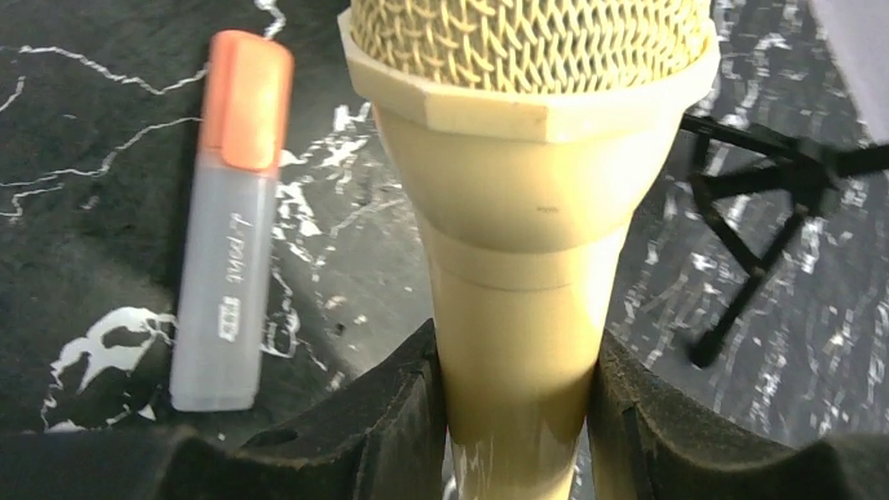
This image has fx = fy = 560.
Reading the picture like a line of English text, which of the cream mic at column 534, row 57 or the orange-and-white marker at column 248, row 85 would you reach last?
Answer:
the cream mic
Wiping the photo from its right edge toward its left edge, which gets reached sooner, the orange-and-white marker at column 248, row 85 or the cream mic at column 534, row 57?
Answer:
the cream mic
